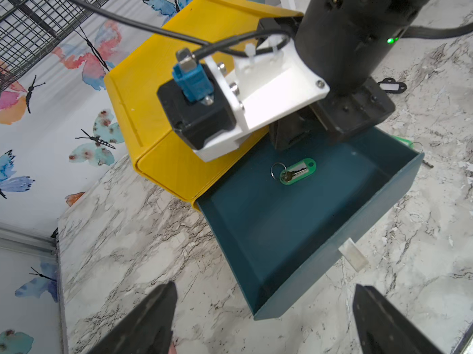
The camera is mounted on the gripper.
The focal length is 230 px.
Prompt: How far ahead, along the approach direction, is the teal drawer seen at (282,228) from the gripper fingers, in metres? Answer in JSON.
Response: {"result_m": 0.14}

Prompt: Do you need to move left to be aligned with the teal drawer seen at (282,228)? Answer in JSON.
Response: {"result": false}

